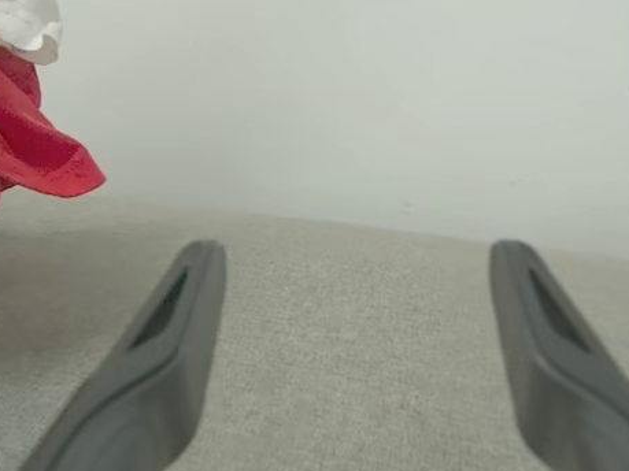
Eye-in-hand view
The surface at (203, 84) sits 0.61m from the camera.
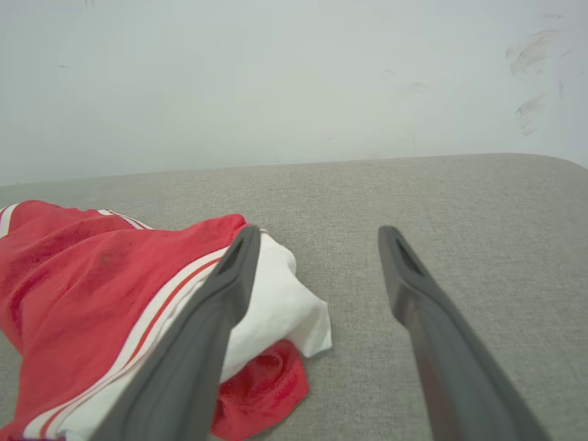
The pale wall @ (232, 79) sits 0.54m from the camera.
